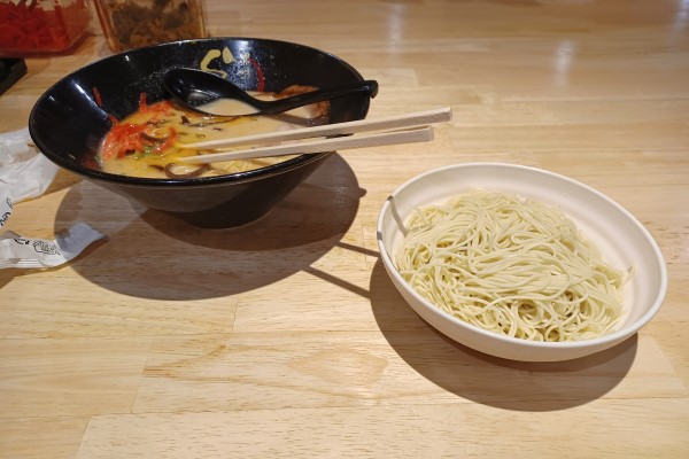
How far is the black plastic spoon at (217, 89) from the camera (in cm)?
52.4
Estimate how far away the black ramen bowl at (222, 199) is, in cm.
46.5
